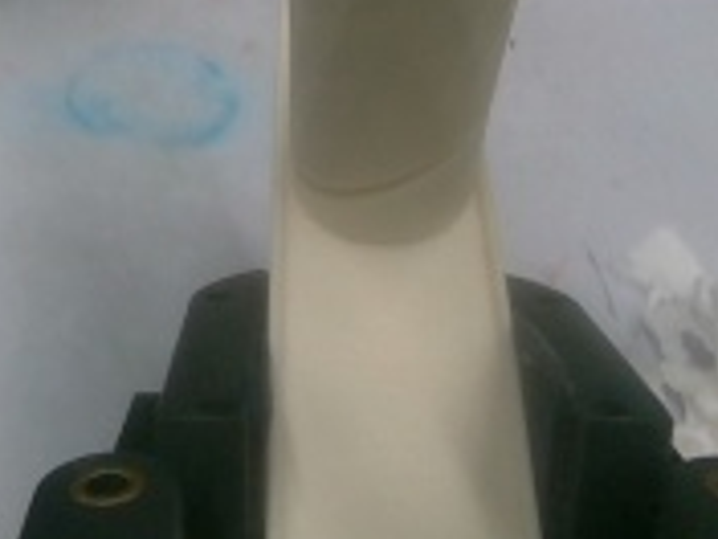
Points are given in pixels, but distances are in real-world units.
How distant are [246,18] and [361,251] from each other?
0.194m

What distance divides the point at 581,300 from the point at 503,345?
5.43 inches

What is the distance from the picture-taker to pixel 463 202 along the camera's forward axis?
0.110 metres

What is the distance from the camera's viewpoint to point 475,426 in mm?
88

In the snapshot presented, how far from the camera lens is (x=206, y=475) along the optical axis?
0.077 meters

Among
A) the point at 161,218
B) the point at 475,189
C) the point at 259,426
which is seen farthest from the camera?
the point at 161,218

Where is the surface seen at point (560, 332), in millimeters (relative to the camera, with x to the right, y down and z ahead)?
(21, 7, 95)

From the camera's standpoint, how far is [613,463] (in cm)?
7.8

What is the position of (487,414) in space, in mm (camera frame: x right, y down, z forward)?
(13, 15, 89)

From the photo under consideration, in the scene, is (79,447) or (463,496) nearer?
(463,496)

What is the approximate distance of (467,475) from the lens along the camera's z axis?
84mm

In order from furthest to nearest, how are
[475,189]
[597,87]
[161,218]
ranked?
[597,87]
[161,218]
[475,189]

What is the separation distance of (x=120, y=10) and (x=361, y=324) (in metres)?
0.210

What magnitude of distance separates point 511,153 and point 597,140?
0.028 m

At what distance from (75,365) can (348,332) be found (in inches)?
4.53

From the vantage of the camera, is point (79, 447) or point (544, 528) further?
point (79, 447)

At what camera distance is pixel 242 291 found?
0.355 ft

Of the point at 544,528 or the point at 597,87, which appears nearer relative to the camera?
the point at 544,528

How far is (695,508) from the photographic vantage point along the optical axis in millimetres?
70

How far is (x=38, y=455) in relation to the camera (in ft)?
0.580

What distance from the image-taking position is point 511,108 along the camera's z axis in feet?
0.885

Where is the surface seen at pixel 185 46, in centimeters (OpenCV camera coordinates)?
(-5.2, -6.6, 26.6)

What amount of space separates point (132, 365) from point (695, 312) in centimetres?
14.0
